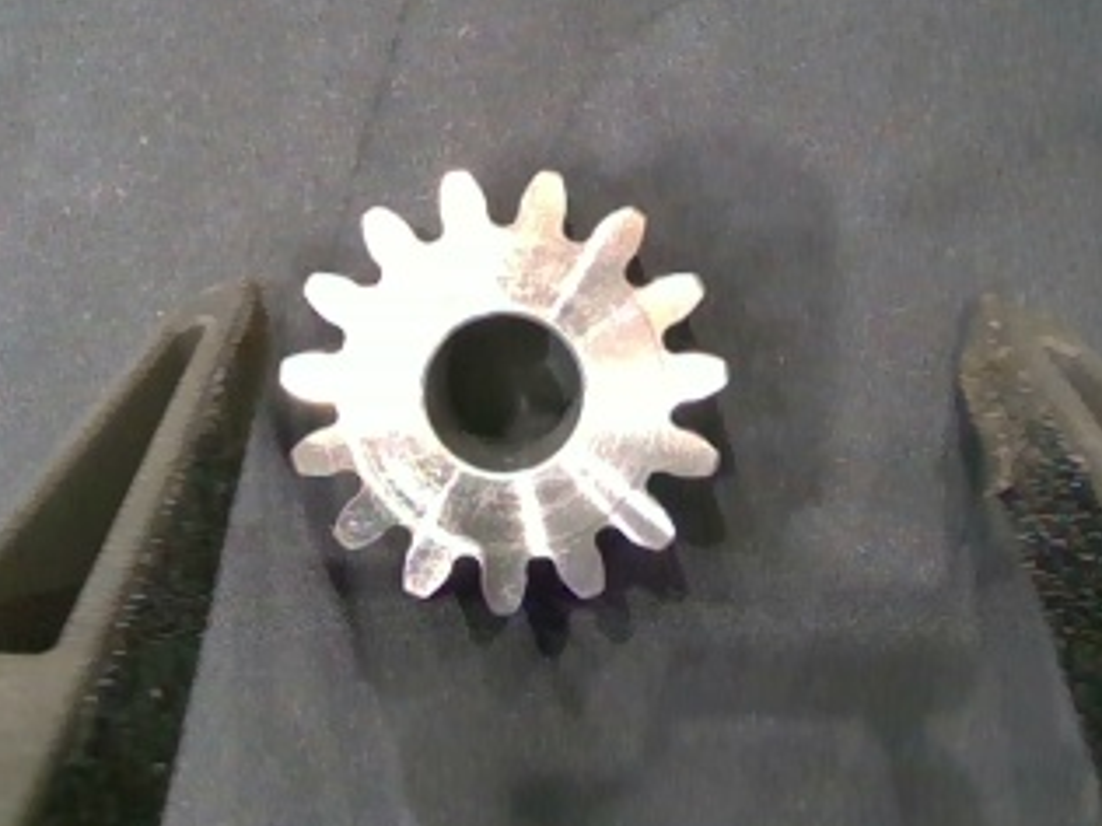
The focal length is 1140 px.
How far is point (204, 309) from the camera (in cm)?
12.1
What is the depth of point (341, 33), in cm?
13.0
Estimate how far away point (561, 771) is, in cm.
13.7
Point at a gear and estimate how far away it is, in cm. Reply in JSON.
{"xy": [502, 383], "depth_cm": 12.8}
